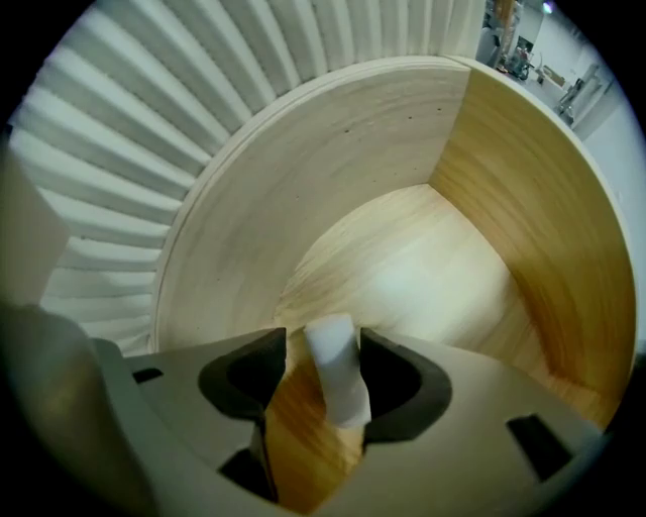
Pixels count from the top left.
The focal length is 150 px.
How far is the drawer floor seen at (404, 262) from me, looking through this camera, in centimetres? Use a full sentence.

The drawer floor seen at (404, 262) is at a depth of 11.0 cm.

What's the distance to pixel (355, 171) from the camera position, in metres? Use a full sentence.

The z-distance from the camera to pixel (355, 171) is 0.086 m.

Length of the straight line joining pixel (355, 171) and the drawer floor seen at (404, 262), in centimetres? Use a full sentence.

The drawer floor seen at (404, 262) lies at a distance from pixel (355, 171) of about 7.5 cm.

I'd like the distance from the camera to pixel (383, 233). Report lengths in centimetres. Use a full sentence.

Pixel (383, 233) appears at a camera distance of 11.9 cm.

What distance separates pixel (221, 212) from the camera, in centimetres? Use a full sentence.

Relative to the camera, pixel (221, 212) sits at a depth of 5.4 cm.

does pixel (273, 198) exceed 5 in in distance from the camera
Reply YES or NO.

NO

